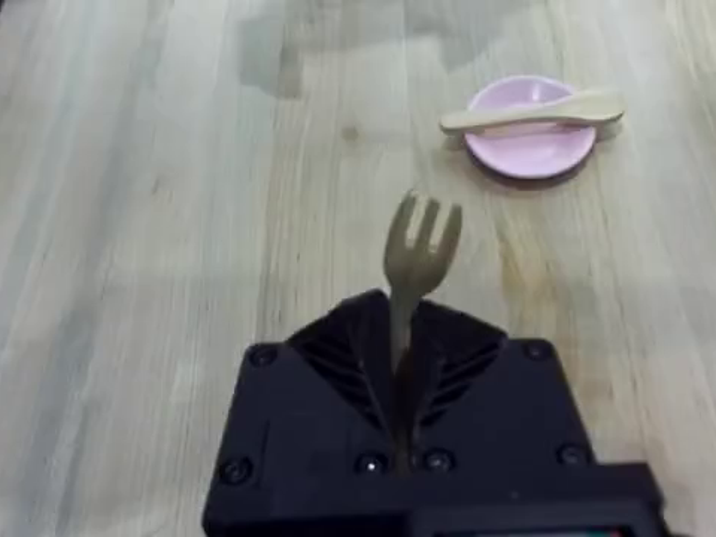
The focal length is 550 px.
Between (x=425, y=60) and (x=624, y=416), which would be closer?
(x=624, y=416)

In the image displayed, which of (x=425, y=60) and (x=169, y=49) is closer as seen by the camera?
(x=425, y=60)

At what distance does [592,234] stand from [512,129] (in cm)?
8.1

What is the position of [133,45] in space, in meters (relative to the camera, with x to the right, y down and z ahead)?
(-0.170, -0.170, 0.426)

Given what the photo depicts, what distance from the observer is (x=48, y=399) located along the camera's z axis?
30.8 cm

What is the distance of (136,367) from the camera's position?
0.308 metres

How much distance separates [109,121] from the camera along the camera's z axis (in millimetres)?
394

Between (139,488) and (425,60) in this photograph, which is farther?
(425,60)

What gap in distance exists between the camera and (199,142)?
1.225 feet

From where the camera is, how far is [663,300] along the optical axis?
277 millimetres

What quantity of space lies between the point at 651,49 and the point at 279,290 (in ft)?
0.955

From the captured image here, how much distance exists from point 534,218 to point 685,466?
0.146m

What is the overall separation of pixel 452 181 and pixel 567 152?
0.070 metres

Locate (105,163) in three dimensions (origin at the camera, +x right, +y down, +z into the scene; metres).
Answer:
(-0.169, -0.071, 0.378)

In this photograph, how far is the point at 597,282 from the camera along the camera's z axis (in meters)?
0.287

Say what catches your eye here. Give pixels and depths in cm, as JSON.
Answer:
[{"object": "plain utensil", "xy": [539, 111], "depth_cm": 32.3}, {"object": "wooden fork", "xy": [416, 255], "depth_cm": 19.6}, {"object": "pink plate", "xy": [510, 149], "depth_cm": 32.1}]

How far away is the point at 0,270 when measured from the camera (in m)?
0.351

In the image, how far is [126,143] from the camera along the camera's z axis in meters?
0.382
